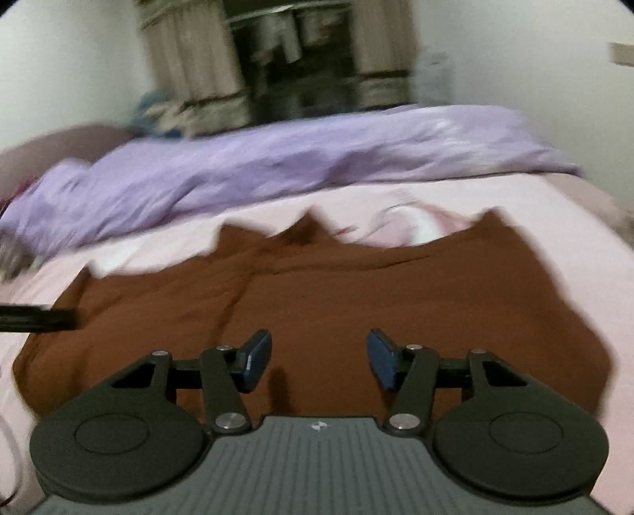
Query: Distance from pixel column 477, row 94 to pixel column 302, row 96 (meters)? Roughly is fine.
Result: Straight line: 1.94 m.
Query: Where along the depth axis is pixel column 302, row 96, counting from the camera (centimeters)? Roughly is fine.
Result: That's 288 cm.
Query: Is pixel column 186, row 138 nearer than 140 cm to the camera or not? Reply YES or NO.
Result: NO.
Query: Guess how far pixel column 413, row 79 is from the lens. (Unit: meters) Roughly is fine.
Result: Estimated at 2.11 m.
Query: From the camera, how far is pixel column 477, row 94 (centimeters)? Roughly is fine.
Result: The camera is 159 cm from pixel column 477, row 94.
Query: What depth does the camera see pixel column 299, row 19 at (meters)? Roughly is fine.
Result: The camera is 2.26 m from pixel column 299, row 19.
